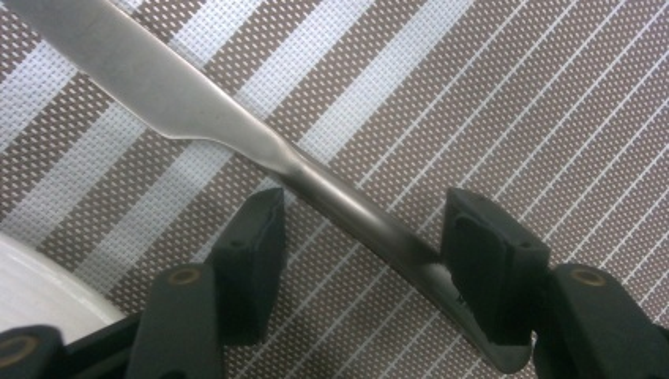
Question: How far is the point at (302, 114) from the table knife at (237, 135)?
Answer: 2.1cm

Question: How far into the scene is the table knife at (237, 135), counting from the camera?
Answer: 10.6cm

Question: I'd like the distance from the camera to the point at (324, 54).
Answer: 11.0cm

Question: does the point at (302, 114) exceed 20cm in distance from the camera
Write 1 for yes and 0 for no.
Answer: 0

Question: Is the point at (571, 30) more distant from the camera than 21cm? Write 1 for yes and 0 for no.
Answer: 0

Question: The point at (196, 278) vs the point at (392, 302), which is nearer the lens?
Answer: the point at (196, 278)

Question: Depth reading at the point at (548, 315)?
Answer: 6.7cm

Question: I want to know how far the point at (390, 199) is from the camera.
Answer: 11.9cm

